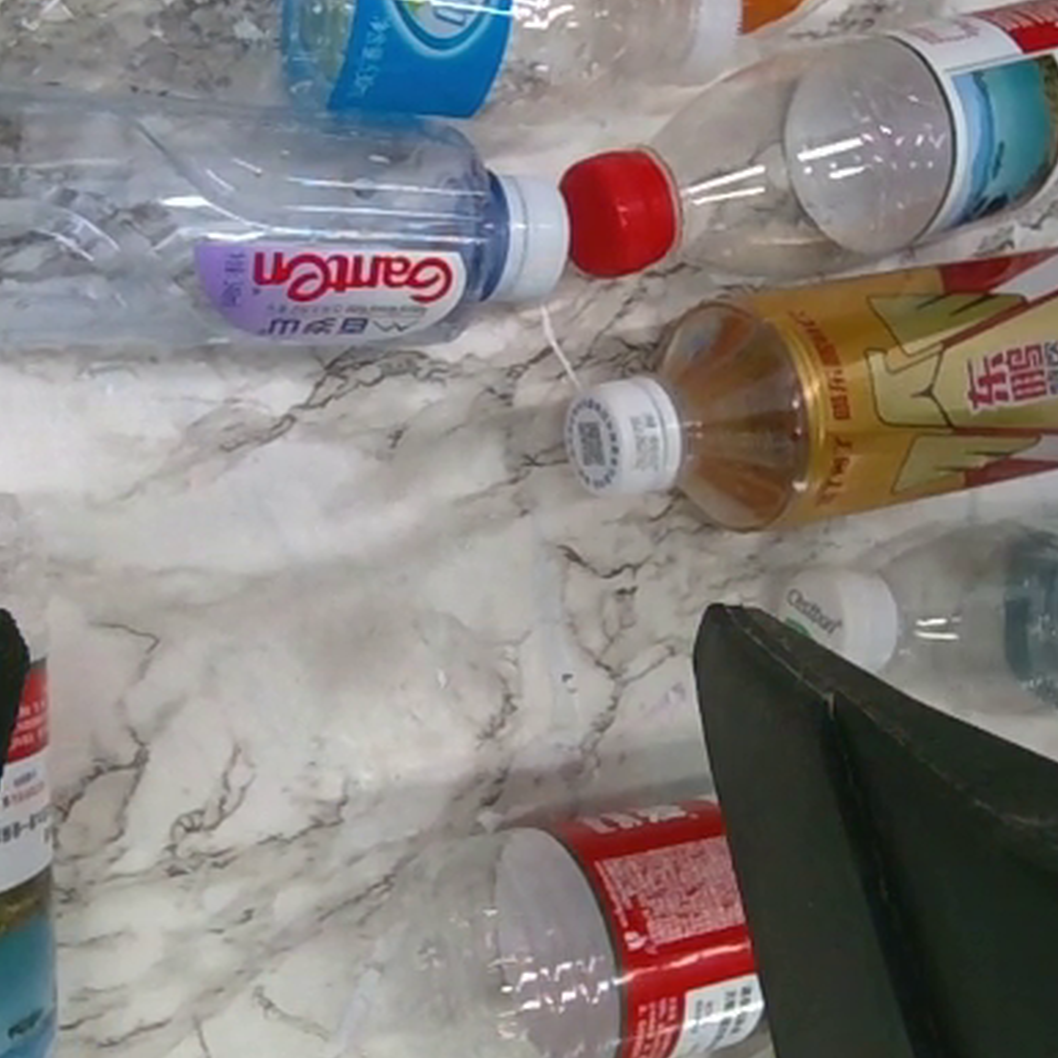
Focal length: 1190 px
Q: In terms of actual physical length, which is longer, the blue-labelled bottle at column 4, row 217 or the red cap at column 618, row 185?
A: blue-labelled bottle
Q: I need the red cap at column 618, row 185 at the blue-labelled bottle. Do I move it left or right in the picture?
A: left
